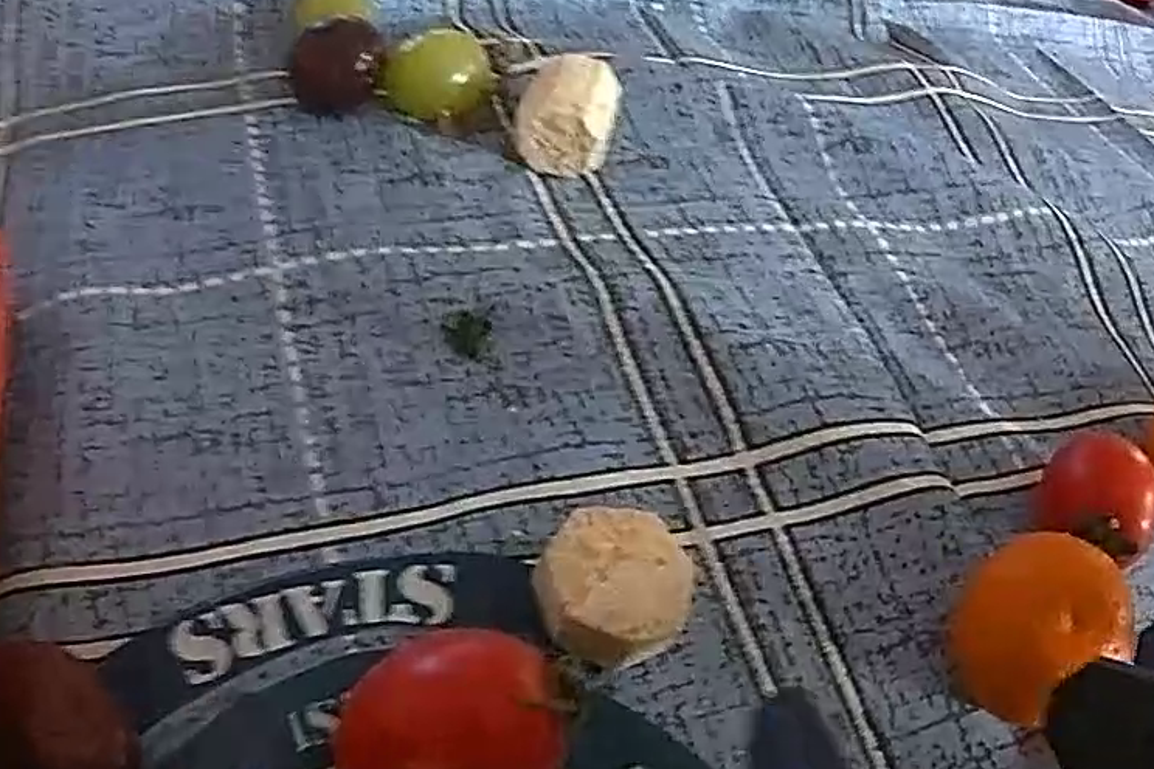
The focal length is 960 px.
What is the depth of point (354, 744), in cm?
12.9
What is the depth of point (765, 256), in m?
0.23
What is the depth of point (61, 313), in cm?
19.1
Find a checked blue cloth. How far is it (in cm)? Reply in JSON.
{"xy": [915, 213], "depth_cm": 25.2}
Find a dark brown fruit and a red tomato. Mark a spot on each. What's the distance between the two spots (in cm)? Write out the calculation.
Dark brown fruit: pixel (53, 723), depth ≈ 12.7 cm
Red tomato: pixel (450, 737), depth ≈ 12.6 cm
Difference across the image ≈ 6.0 cm
Depth difference = 12.7 - 12.6 = 0.1 cm
Straight-line distance = sqrt(difference across the image^2 + depth difference^2) = sqrt(6.0^2 + 0.1^2) = 6.0 cm
